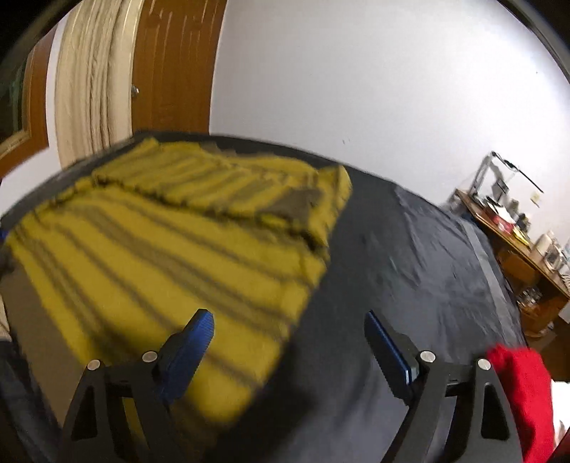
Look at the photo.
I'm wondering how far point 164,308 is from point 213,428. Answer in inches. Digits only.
4.2
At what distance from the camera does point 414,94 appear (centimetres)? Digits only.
103.7
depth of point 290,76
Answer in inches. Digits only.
49.2
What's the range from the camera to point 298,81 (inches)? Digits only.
49.7
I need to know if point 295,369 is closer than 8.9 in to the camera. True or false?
True
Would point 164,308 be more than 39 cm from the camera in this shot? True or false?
False
